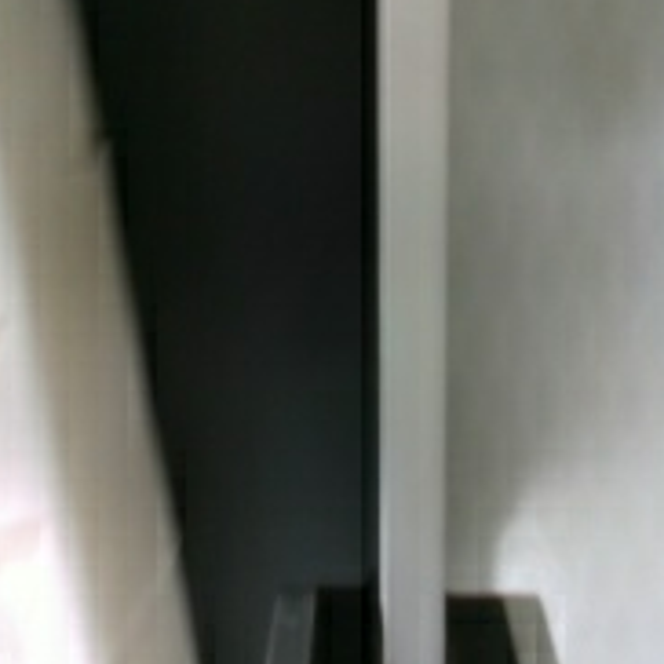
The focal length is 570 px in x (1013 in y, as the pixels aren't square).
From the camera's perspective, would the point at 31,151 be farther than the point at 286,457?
No

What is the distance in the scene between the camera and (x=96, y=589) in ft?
0.33

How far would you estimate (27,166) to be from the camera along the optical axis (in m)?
0.10

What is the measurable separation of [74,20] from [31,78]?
0.056 feet

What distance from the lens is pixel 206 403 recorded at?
0.12 meters

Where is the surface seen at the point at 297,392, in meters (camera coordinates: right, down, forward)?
(-0.007, 0.007, 0.120)

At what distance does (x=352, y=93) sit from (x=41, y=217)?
56mm

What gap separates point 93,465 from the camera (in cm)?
10.5

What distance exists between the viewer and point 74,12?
117 mm

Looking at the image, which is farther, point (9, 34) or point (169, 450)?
point (169, 450)

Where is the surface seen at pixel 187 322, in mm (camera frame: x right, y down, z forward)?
(-30, -1, 121)

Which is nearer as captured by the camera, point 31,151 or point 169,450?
point 31,151

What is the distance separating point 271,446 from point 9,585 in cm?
4.8

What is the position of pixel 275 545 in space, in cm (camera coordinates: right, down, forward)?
(-1.2, 2.6, 12.5)

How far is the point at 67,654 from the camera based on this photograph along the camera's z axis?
10.0 cm

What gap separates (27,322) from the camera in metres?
0.10

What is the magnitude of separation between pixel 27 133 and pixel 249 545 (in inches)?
2.41

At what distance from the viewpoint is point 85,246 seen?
111 millimetres

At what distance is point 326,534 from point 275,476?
0.01m

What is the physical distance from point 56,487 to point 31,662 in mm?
19

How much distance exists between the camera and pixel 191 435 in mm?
124
